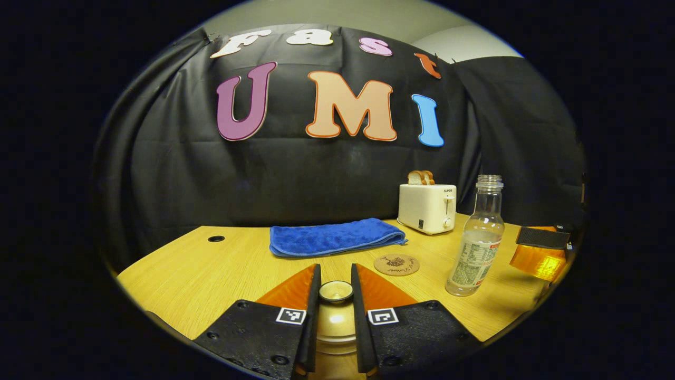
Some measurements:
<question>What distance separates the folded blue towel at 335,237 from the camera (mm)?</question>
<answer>Close to 400 millimeters.</answer>
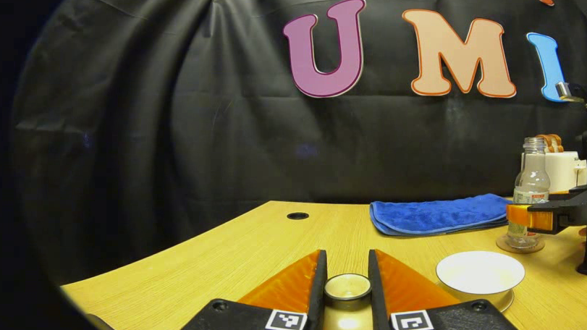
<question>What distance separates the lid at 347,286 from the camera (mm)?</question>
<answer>Close to 92 millimeters.</answer>
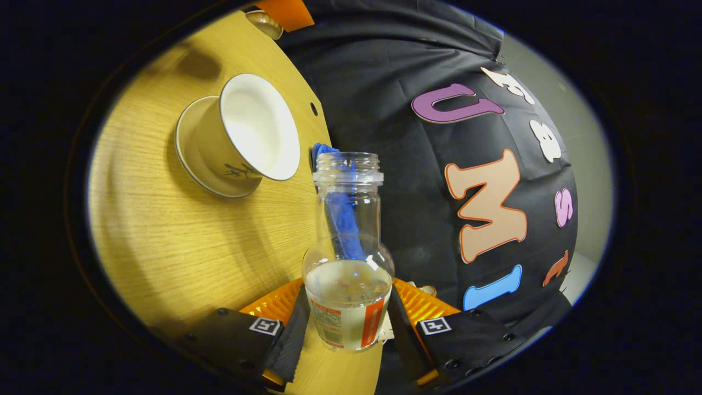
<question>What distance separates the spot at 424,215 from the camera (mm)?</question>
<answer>Close to 498 millimeters.</answer>
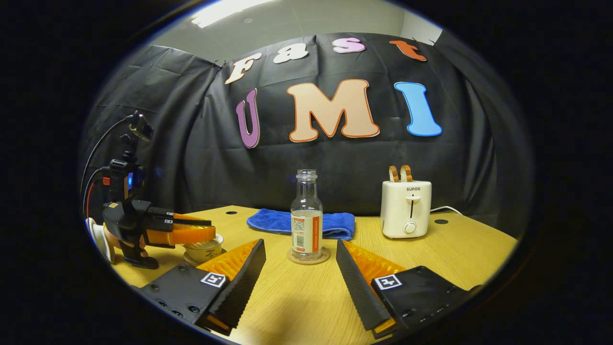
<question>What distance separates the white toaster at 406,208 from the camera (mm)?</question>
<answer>Close to 299 millimeters.</answer>
